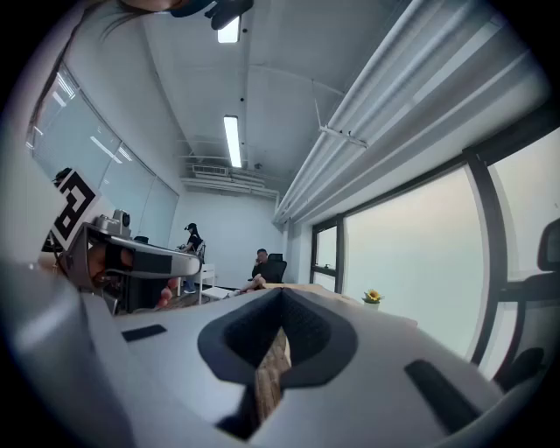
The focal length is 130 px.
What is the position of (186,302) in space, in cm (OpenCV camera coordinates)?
(-182.4, 152.8, 197.2)

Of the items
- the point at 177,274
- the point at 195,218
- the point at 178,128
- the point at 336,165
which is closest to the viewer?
the point at 177,274

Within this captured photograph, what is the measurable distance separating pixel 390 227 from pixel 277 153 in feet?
8.768

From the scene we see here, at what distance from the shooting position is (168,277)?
0.341 feet

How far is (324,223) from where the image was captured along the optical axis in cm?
245.7

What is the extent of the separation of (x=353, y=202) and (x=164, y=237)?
4.069m

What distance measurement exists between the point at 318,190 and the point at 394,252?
1186mm

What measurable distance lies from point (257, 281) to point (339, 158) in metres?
1.922

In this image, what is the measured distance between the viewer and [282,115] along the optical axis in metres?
1.919

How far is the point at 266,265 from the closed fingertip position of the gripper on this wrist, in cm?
250.2

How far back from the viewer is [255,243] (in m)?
3.540

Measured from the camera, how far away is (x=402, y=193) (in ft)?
3.325

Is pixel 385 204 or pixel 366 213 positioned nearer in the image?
pixel 385 204

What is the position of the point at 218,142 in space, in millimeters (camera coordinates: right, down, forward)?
(-1397, -1737, 2460)

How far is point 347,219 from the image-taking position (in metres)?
1.886

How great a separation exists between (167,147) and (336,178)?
140.66 inches

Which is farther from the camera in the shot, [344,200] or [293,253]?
[293,253]

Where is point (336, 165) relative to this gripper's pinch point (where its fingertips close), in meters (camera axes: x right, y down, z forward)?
(0.539, -0.612, 1.099)

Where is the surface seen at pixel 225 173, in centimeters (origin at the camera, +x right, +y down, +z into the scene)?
(-148.1, -125.2, 315.8)

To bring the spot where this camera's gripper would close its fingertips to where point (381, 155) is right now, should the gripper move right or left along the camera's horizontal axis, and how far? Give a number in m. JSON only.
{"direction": "right", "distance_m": 0.876}

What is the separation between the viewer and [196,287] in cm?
294.0

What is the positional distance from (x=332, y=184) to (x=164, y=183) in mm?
3582

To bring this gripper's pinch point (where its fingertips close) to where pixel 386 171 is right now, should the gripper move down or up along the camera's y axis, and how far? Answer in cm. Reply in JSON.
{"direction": "up", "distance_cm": 46.7}

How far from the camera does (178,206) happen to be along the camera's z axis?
3.134m

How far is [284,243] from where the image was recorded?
3.357 m

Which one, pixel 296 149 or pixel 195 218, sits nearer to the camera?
pixel 296 149

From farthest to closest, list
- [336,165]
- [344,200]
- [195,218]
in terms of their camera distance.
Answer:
[195,218] → [344,200] → [336,165]
